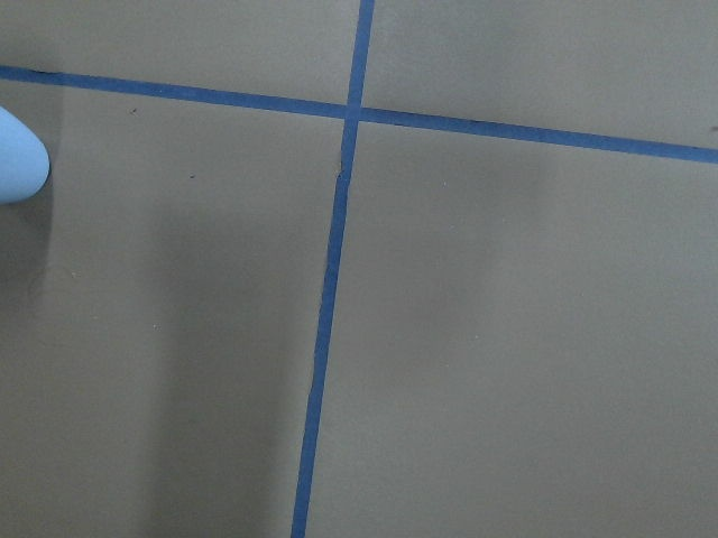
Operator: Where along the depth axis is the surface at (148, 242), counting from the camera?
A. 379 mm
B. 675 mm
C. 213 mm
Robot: A
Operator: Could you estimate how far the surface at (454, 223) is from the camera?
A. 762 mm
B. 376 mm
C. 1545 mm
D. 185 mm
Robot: B
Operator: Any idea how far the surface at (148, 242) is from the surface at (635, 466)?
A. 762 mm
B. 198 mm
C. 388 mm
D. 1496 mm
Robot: C
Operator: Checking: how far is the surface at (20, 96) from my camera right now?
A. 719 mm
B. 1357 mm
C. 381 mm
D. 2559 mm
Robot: C
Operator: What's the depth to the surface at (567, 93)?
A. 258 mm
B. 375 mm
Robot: B
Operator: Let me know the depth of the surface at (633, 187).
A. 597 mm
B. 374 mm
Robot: B
